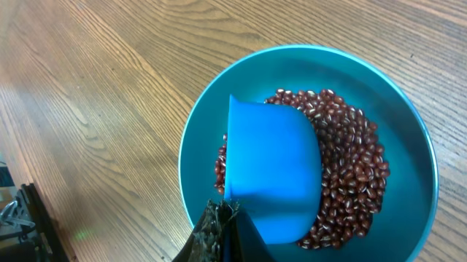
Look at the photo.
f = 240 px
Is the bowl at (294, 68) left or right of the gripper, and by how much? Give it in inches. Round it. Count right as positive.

2

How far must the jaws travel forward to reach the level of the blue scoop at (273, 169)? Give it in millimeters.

18

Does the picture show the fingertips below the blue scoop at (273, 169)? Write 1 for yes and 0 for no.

1

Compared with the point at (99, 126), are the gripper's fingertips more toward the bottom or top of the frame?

bottom

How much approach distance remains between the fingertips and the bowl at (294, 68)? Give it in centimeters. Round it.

11

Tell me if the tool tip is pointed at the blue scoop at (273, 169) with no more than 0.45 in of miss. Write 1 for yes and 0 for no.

0

